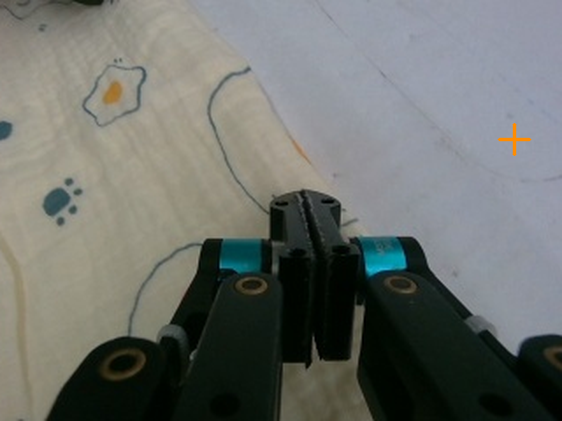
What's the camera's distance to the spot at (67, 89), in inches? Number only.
6.3
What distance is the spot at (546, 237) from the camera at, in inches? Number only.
4.9
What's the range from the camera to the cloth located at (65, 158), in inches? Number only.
5.8
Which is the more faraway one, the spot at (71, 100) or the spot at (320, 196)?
spot at (71, 100)
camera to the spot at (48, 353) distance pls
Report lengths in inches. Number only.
4.6
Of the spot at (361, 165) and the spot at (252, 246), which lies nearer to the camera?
spot at (252, 246)
